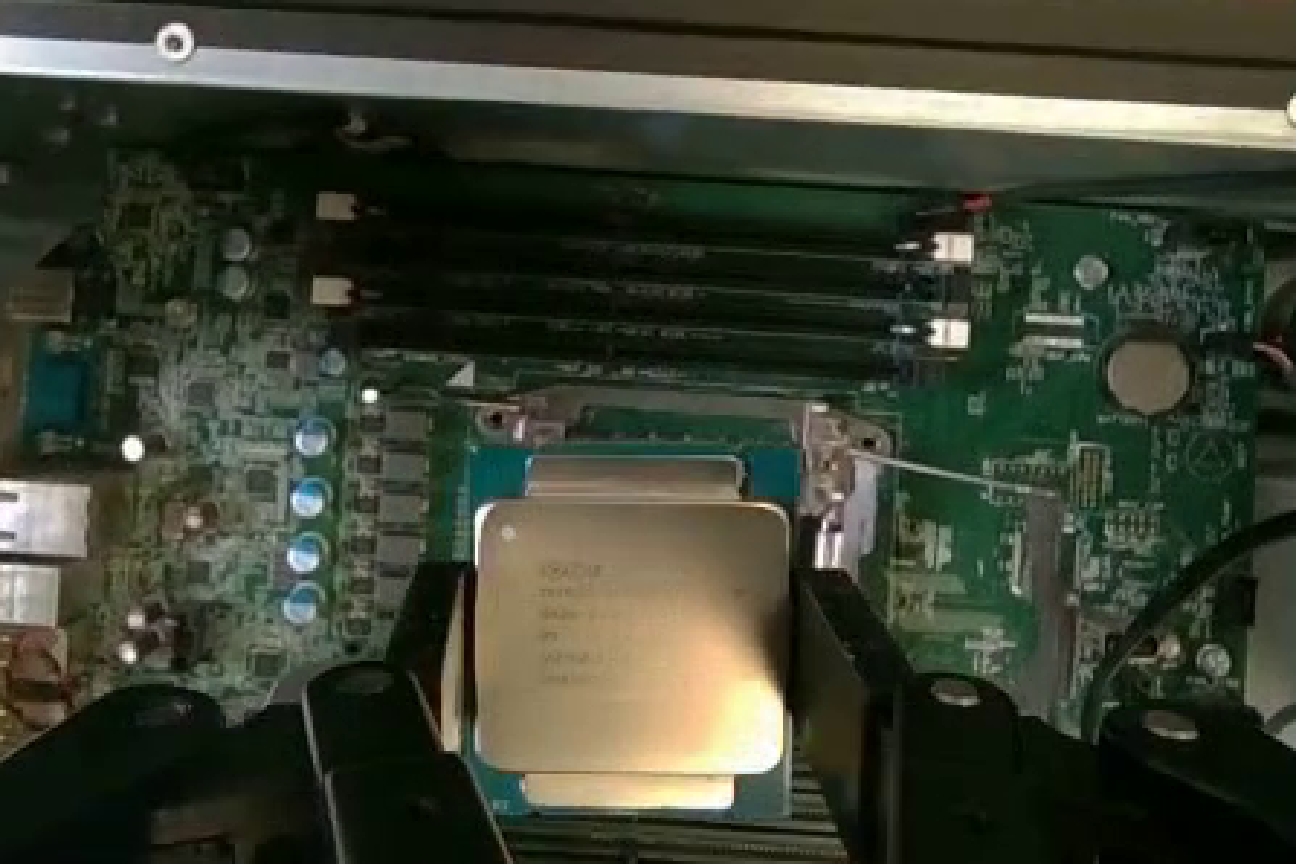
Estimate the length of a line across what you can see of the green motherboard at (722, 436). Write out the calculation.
Real span ≈ 30.9 cm
Endpoints: (24, 422), (1250, 448)
Span in the image = √((1250 − 24)² + (448 − 422)²) = 1226 px
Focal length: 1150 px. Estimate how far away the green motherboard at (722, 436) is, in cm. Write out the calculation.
Depth = focal length × real span ÷ span in the image = 1150 × 30.9 ÷ 1226 = 29.0 cm
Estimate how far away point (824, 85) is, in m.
0.139
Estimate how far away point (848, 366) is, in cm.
28.7
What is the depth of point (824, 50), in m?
0.139
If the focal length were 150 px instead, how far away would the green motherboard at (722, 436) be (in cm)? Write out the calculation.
Depth = focal length × real span ÷ span in the image = 150 × 30.9 ÷ 1226 = 3.8 cm
